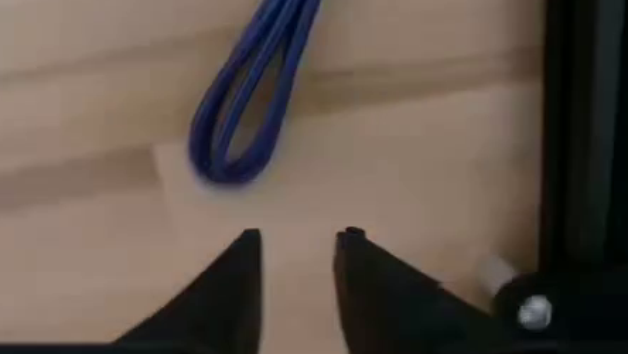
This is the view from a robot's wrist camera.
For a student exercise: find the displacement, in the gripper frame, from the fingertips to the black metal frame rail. Right 8.5 centimetres, up 3.4 centimetres and forward 3.2 centimetres.
